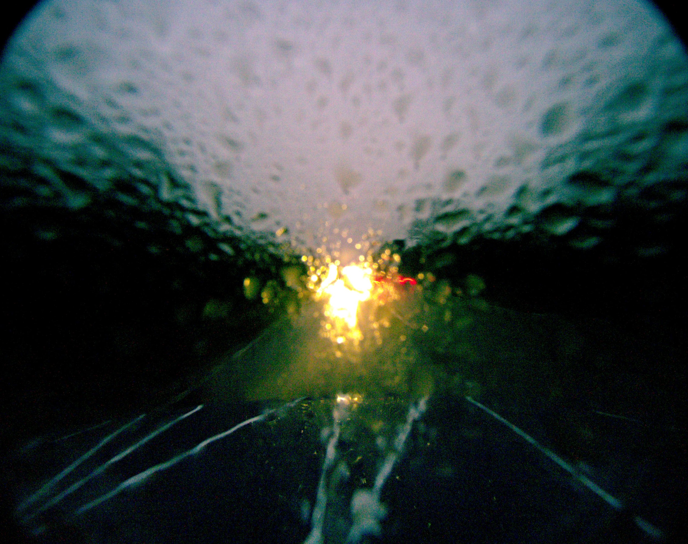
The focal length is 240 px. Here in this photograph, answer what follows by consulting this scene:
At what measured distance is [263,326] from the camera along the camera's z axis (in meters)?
7.75

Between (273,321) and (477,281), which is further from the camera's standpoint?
(477,281)

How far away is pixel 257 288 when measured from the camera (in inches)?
774

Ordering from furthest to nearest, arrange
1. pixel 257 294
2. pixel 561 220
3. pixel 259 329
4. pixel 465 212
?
1. pixel 465 212
2. pixel 257 294
3. pixel 561 220
4. pixel 259 329

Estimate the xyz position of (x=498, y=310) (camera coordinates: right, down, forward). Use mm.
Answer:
(5936, 1382, 9373)

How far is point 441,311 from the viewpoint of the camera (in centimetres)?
946

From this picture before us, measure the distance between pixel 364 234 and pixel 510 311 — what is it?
11.2 metres

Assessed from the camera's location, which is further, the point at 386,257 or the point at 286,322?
the point at 386,257

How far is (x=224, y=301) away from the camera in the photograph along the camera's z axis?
1297 centimetres

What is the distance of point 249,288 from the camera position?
711 inches

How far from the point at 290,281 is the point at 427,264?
17402 millimetres

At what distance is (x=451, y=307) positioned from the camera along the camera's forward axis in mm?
10307

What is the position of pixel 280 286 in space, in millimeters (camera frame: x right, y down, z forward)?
(-6320, 1155, 23430)

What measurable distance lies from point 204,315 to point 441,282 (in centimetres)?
2052

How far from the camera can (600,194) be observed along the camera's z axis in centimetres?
998

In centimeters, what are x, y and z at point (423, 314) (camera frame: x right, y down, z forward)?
(289, 148, 892)

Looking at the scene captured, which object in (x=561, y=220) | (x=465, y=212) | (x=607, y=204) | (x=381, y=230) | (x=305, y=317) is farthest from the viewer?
(x=465, y=212)

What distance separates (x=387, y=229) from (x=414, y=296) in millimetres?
5547

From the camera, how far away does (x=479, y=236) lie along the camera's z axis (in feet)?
63.9

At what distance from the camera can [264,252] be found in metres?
24.9

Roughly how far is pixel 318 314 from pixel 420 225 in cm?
2939

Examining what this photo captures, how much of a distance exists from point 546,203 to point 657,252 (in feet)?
22.5

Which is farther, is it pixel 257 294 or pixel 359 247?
pixel 257 294
